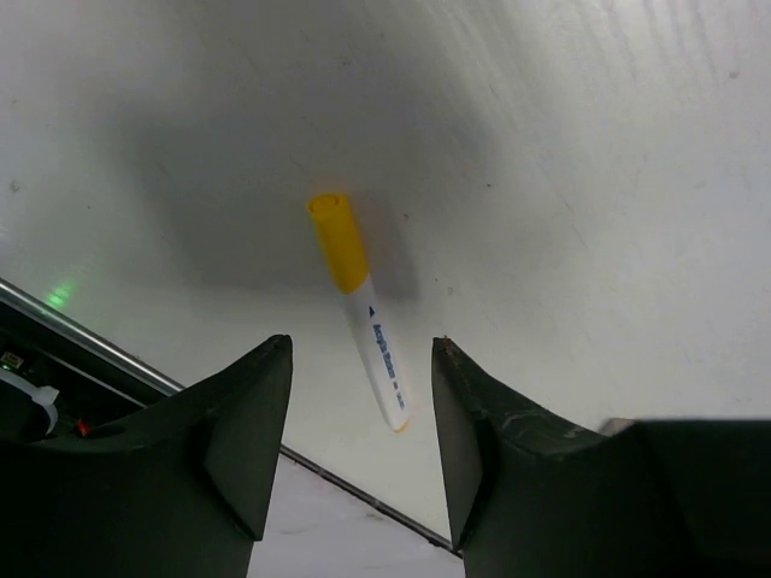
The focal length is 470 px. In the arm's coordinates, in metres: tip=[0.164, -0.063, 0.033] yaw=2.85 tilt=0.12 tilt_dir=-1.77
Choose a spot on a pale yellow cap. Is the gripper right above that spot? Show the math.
Pale yellow cap: at (330, 211)
Going straight down, the gripper lands at: (361, 304)
Error right in the picture ~ -0.007 m
Error up in the picture ~ 0.039 m
Picture right, in the arm's axes = (cos(yaw), sin(yaw)) = (cos(2.85), sin(2.85)) = (-0.958, 0.287)
Picture up, in the arm's axes = (-sin(yaw), cos(yaw)) = (-0.287, -0.958)
Move = error right * picture right + error up * picture up = -0.007 * (-0.958, 0.287) + 0.039 * (-0.287, -0.958) = (-0.004, -0.039) m
Target = tip + move = (0.164, -0.063) + (-0.004, -0.039) = (0.160, -0.102) m
Length of the move = sqrt((-0.004)**2 + (-0.039)**2) = 0.039 m
Lined up (within 0.02 m)? 0.039 >= 0.02, so no
